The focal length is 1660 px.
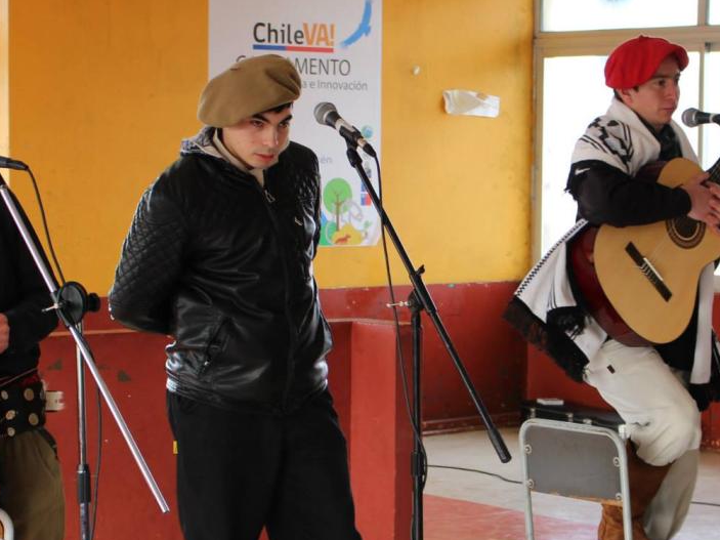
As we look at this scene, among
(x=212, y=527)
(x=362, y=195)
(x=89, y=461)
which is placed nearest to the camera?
(x=212, y=527)

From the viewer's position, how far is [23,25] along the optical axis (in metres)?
7.87

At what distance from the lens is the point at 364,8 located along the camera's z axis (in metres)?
8.97

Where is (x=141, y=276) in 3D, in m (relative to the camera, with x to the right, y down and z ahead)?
(-0.51, 0.01, 3.91)

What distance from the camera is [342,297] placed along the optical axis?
8.95 meters

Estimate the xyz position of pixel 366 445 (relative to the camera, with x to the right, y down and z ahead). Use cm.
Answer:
(2, 62, 586)

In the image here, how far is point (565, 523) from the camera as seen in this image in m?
6.96

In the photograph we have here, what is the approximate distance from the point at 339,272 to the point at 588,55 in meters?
1.91

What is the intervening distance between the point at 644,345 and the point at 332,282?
4.61m

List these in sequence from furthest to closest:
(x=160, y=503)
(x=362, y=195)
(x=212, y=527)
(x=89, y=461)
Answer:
(x=362, y=195) > (x=89, y=461) > (x=212, y=527) > (x=160, y=503)

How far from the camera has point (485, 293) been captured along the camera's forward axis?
9584 mm

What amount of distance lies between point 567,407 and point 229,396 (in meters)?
5.51

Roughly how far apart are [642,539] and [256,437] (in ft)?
3.60

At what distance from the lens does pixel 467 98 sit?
9401 mm

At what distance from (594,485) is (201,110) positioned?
53.2 inches

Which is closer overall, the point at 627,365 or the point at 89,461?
the point at 627,365

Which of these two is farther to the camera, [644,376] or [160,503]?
[644,376]

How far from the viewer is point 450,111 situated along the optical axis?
30.7ft

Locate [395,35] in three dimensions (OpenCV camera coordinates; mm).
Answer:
(197, -1280, 9116)

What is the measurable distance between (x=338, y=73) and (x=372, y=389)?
3435mm

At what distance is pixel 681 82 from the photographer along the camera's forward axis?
8.90m

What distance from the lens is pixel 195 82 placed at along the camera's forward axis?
8.40 metres

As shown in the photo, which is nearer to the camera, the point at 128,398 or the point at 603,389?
the point at 603,389
